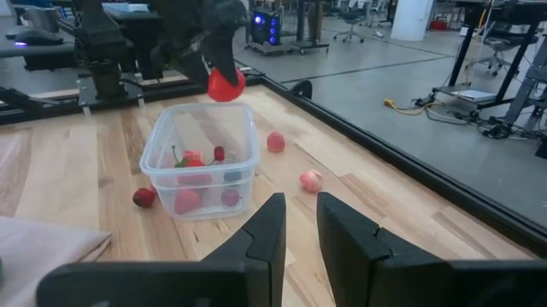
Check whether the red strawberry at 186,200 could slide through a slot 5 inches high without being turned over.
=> Yes
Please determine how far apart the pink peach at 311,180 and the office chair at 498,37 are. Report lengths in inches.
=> 146.2
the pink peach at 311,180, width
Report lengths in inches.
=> 1.2
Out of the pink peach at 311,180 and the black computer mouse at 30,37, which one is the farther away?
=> black computer mouse
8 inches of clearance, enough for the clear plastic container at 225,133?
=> Yes
